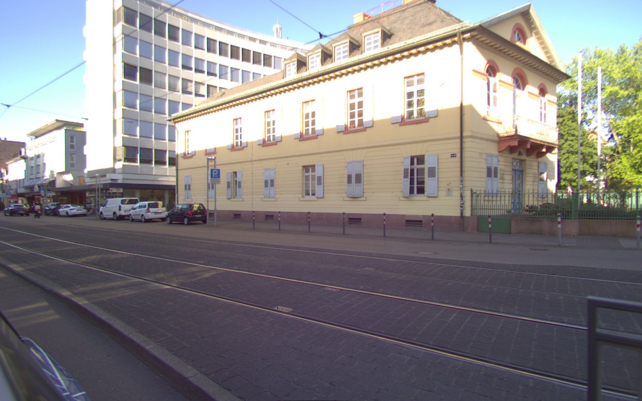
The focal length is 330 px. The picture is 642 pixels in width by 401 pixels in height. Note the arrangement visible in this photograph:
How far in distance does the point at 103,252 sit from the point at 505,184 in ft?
57.0

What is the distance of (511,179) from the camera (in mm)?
17235

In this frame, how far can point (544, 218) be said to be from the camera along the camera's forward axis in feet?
50.1

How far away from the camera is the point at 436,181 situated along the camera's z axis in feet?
52.6

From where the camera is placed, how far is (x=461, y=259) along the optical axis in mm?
8373

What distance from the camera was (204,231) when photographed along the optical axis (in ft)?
59.5

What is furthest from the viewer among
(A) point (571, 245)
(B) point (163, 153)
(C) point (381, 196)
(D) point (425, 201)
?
(B) point (163, 153)

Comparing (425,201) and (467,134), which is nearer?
(467,134)

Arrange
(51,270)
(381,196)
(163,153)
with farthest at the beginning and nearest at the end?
(163,153) > (381,196) > (51,270)

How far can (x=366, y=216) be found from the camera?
18421 millimetres

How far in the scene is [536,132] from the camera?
19.0 meters

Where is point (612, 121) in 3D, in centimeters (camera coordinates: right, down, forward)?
(3523, -903, 3962)

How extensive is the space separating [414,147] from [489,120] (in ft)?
11.9

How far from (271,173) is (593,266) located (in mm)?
18889

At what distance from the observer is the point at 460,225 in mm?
15400

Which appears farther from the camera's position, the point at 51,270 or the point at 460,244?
the point at 460,244

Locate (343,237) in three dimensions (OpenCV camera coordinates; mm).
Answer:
(1196, 1609, 14367)

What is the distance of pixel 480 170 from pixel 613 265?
8700 millimetres

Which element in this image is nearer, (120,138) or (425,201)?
(425,201)

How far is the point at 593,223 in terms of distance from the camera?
12.9 m

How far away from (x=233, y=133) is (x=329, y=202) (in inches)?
419

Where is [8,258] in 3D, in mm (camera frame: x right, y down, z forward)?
(-7853, 1461, 8521)

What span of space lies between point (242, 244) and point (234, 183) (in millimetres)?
15451
